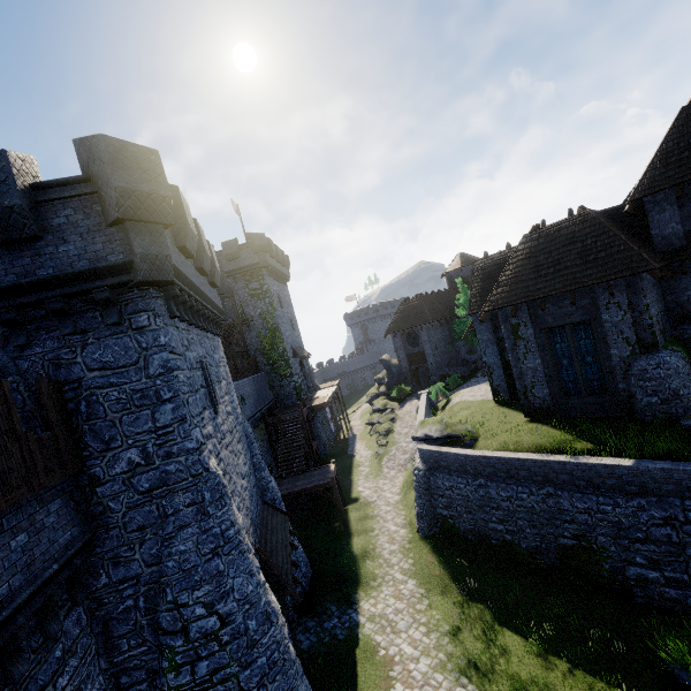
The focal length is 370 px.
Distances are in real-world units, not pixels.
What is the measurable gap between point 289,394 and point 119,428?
27.7 m

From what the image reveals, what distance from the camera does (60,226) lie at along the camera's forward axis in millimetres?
8426

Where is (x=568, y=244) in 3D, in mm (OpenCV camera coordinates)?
(10051, -4513, 16753)

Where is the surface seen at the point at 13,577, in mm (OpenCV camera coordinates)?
(-5653, 3958, 6165)

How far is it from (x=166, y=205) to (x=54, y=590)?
28.1ft

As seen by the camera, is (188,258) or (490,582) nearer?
(188,258)

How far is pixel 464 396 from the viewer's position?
27.7 meters

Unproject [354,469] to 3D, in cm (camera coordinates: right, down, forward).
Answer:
(74, 1064, 3123)

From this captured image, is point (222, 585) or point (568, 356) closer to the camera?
point (222, 585)

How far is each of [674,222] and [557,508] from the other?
41.9ft

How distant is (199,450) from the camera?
9.42 m

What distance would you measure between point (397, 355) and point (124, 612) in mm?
37930

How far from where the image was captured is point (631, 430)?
14.0m

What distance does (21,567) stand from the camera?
20.9 ft

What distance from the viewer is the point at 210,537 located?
9077mm

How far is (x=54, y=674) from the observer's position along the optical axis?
7009 mm

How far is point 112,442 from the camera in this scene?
29.0 feet

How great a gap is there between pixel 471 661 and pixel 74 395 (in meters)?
14.4

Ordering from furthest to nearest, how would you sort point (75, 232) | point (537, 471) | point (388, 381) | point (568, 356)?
point (388, 381), point (568, 356), point (537, 471), point (75, 232)

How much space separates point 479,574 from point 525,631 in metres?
2.84

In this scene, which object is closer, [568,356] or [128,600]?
[128,600]

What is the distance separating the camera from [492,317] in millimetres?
22335

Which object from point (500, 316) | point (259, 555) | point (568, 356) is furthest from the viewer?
point (500, 316)
